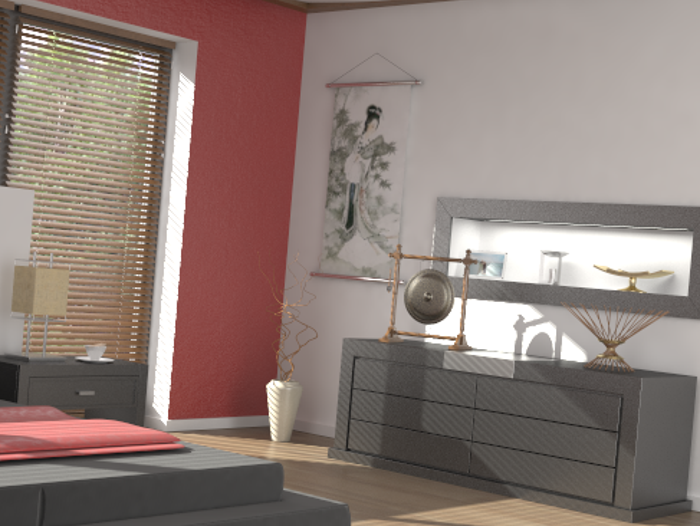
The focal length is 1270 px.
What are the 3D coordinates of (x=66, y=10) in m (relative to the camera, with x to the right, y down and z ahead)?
(-1.38, -1.24, 6.36)

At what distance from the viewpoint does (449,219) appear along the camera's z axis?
6.68 m

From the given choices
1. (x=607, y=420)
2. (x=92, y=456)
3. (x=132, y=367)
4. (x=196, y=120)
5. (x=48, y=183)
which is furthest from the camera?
(x=196, y=120)

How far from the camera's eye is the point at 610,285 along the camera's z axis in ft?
20.7

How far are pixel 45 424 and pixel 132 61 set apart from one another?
302 cm

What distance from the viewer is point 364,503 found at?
522cm

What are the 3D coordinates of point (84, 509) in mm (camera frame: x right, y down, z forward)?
(-740, 688, 3579)

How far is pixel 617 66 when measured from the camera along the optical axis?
6073mm

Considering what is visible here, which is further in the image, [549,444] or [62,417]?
[549,444]

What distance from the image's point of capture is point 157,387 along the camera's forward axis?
697 centimetres

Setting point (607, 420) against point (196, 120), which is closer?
point (607, 420)

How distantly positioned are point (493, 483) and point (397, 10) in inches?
108

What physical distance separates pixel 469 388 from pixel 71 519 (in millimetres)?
2661

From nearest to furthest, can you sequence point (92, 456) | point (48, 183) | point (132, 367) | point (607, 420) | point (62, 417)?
point (92, 456) < point (62, 417) < point (607, 420) < point (132, 367) < point (48, 183)

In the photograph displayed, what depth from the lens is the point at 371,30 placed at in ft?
23.5

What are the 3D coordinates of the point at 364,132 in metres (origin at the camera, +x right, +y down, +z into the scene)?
(0.08, -0.72, 7.11)

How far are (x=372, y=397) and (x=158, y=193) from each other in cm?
174

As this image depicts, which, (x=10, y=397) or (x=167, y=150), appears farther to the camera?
(x=167, y=150)

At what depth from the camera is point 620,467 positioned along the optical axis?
530cm

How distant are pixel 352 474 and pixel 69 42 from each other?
2.64m

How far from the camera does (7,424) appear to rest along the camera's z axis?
419cm

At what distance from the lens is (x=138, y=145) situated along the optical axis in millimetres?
6889

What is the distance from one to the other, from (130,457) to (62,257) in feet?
9.00
